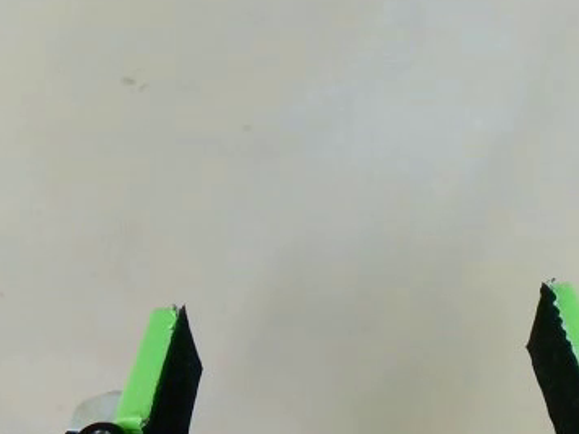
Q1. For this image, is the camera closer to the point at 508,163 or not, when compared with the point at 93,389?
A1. Yes.

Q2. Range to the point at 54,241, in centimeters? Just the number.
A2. 41.2

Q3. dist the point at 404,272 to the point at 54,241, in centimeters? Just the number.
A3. 24.9

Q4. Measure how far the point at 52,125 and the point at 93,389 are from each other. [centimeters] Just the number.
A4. 19.6

